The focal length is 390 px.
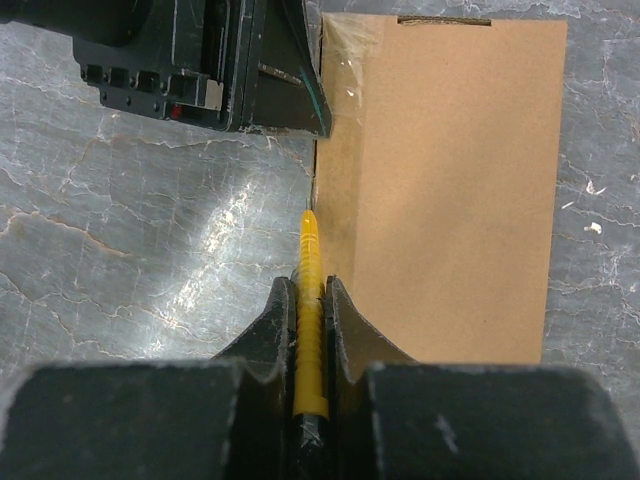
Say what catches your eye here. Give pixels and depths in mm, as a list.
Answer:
- express box [450,190]: 214 mm

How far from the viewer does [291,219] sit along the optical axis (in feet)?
0.813

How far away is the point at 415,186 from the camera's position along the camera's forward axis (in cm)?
21.4

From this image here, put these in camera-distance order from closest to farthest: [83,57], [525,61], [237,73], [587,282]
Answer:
[237,73] < [83,57] < [525,61] < [587,282]

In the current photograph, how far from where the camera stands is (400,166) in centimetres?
21.2

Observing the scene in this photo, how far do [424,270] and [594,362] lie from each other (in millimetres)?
136

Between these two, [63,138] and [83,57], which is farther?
[63,138]

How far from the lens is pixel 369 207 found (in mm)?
216

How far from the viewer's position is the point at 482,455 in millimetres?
34

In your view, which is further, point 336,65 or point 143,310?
point 143,310

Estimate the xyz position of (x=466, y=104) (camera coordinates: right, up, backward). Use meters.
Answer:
(0.079, 0.073, -0.208)

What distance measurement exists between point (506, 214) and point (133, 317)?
238mm

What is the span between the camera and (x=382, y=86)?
0.209 meters

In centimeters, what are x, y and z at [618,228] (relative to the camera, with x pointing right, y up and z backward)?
(18.9, 0.8, -24.3)

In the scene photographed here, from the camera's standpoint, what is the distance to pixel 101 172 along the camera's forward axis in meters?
0.249

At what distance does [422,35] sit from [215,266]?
180 millimetres

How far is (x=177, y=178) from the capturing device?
0.815ft

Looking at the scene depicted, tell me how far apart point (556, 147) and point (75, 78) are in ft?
0.956
